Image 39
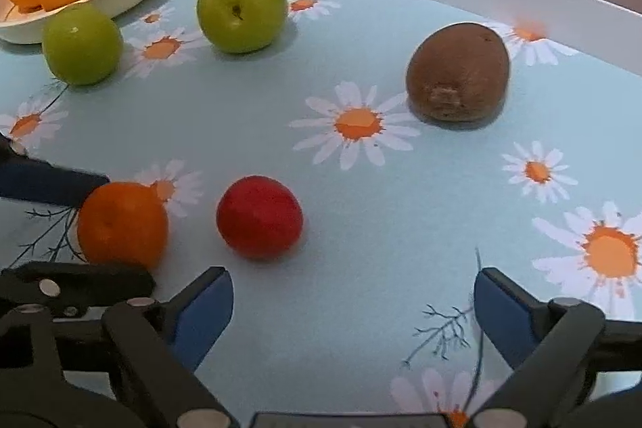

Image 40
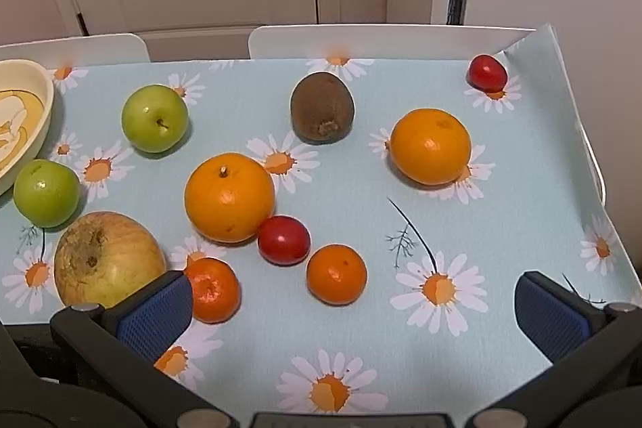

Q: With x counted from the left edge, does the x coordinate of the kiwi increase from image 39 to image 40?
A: no
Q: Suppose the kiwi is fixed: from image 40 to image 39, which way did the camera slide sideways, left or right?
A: left
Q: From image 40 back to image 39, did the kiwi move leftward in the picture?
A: no
